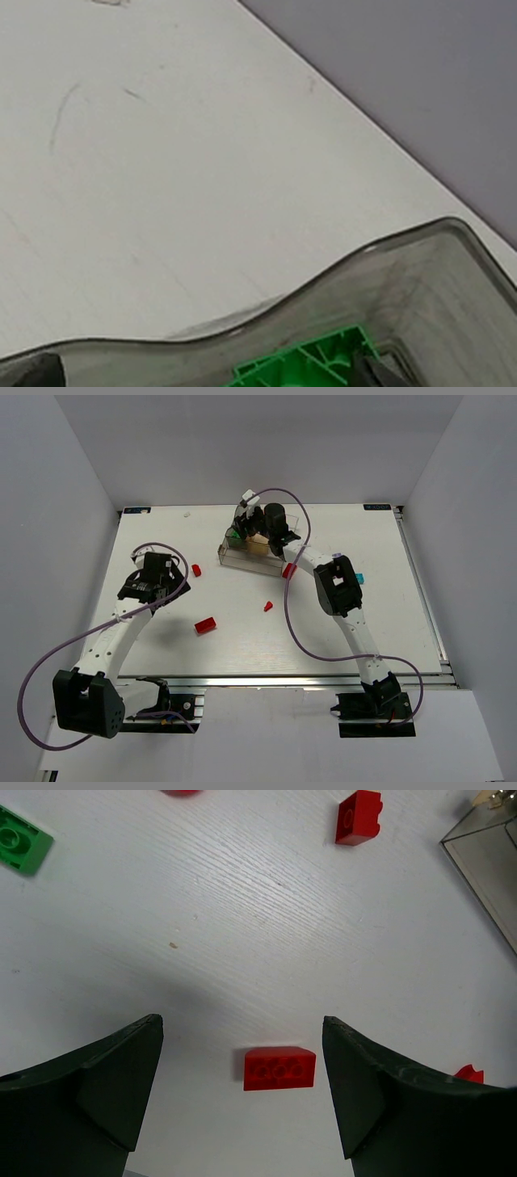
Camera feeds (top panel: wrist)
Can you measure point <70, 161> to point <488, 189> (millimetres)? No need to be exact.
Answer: 175 mm
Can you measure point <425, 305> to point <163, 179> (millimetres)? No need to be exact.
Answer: 119 mm
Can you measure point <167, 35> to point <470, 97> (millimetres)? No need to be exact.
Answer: 145 mm
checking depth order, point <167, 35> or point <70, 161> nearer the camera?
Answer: Point <70, 161>
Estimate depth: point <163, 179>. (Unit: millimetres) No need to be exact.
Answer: 299 mm
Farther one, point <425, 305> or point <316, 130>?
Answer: Point <316, 130>
